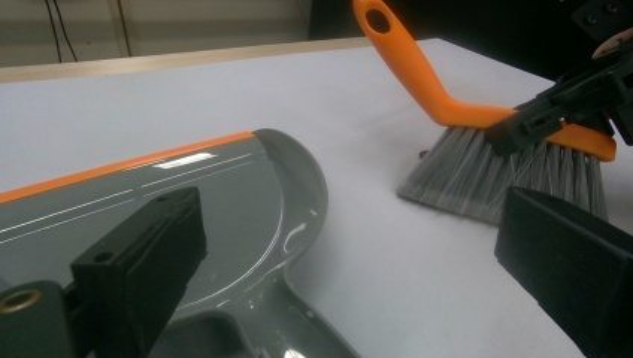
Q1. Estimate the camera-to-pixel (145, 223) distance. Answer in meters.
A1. 0.071

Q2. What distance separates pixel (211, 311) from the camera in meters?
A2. 0.146

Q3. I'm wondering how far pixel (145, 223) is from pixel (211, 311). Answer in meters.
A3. 0.090

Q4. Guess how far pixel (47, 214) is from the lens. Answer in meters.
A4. 0.175

